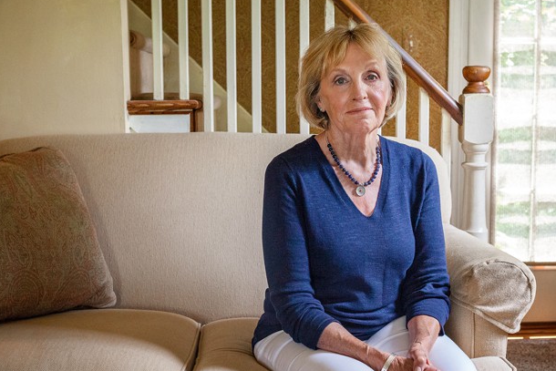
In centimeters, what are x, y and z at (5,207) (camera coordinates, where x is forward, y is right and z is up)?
(170, -66, -5)

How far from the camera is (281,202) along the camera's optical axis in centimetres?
150

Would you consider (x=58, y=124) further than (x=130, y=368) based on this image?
Yes

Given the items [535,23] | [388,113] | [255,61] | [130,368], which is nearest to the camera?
[130,368]

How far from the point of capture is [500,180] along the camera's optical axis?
3261 mm

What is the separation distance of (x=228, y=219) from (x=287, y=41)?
5.25 ft

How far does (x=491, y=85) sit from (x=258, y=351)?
7.11 feet

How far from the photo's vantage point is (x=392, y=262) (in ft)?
4.99

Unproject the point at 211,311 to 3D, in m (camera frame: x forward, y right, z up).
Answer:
(1.96, -0.19, -0.36)

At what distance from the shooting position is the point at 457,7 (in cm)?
325

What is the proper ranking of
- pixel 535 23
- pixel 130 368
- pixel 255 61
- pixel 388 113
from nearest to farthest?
pixel 130 368, pixel 388 113, pixel 255 61, pixel 535 23

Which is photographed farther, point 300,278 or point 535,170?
point 535,170

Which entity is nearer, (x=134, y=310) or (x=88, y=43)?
(x=134, y=310)

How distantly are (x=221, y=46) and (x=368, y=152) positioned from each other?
196 cm

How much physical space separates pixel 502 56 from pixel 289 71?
1.03 metres

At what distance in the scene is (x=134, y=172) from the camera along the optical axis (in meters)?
2.07

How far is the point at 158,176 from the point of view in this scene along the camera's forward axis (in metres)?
2.06

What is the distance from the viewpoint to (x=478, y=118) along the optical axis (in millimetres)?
2317

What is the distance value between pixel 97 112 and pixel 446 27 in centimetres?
175

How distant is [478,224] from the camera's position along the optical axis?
2.35 m

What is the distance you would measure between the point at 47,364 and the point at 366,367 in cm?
67

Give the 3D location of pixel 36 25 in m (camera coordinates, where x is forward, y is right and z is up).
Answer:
(2.47, -0.85, 0.56)

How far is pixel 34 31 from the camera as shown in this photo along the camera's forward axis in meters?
2.47
